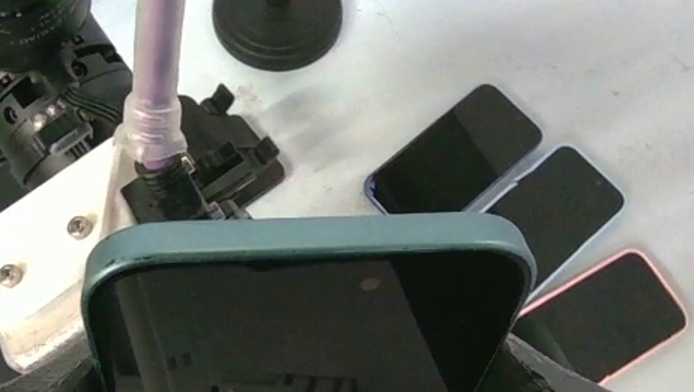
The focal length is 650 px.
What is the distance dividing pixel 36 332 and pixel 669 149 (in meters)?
0.553

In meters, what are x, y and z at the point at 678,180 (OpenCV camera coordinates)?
(0.274, -0.011, 0.558)

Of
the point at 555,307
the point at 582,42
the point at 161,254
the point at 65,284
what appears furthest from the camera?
the point at 582,42

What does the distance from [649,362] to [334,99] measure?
324 mm

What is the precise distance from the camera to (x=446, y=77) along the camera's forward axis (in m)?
0.574

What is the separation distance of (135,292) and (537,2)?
0.587 m

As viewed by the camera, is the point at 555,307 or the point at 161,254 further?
the point at 555,307

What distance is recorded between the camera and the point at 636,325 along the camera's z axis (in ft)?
1.630

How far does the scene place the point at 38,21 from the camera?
0.582ft

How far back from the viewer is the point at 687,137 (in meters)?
0.575

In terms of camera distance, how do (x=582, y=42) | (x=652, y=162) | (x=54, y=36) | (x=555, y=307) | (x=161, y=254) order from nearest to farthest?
1. (x=161, y=254)
2. (x=54, y=36)
3. (x=555, y=307)
4. (x=652, y=162)
5. (x=582, y=42)

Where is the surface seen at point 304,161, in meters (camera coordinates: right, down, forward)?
(-0.036, -0.027, 0.533)

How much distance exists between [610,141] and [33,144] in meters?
0.480

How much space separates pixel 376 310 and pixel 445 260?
0.014 meters

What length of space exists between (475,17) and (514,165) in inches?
5.83

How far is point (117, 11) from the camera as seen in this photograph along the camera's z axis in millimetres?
568

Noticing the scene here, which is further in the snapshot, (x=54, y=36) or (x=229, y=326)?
(x=54, y=36)

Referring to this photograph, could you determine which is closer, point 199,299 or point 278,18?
point 199,299

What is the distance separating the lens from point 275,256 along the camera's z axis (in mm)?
95

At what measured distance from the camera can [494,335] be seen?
0.376 feet

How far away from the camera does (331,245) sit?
0.317ft

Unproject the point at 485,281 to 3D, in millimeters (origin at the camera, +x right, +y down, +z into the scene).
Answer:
(22, 14, 105)

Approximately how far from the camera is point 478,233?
0.336ft
